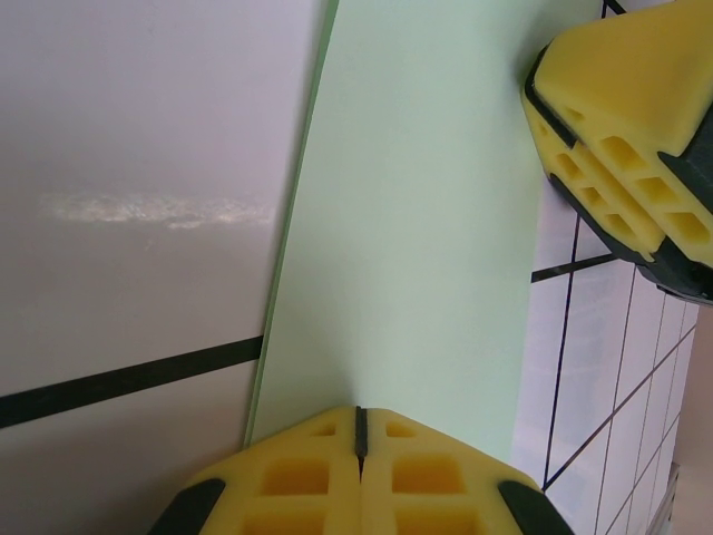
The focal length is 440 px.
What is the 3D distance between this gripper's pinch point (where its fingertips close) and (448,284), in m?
0.043

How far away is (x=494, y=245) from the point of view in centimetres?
12.9

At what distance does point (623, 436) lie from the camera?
296 mm

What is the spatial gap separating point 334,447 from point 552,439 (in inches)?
6.19

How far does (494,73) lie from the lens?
0.372 ft

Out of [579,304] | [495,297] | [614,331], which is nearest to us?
[495,297]

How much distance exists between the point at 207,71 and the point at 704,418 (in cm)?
65.9

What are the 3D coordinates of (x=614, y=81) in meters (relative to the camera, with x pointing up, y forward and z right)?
(0.041, 0.095, 0.056)

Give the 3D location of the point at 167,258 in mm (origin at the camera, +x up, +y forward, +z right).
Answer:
(2, 63, -27)

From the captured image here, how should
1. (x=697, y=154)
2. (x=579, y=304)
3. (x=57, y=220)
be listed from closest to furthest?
(x=57, y=220) → (x=697, y=154) → (x=579, y=304)

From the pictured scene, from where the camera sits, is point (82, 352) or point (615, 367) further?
point (615, 367)

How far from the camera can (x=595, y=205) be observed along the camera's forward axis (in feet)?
0.447

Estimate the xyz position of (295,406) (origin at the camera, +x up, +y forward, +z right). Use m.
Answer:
(-0.026, 0.084, -0.011)

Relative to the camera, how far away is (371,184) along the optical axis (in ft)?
0.293

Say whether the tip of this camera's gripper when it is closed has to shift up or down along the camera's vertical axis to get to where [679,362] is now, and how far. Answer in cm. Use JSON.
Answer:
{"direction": "down", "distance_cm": 5.5}

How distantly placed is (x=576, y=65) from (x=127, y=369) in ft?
0.365

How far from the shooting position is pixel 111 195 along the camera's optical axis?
0.057 metres

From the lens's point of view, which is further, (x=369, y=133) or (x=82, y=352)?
(x=369, y=133)

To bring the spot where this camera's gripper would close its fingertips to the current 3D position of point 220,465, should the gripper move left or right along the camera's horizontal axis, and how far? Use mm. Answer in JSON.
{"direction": "left", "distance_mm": 23}

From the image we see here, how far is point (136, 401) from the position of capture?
63 millimetres

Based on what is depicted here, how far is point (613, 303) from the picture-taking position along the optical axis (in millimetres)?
227

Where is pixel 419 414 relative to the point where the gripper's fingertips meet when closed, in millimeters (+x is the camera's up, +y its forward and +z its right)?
(-3, 21, 15)

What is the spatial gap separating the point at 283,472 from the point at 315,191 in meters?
0.048

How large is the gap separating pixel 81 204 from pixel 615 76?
0.105 metres

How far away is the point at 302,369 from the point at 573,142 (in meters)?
0.094

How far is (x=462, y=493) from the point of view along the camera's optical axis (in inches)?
2.46

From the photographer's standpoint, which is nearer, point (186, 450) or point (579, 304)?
point (186, 450)
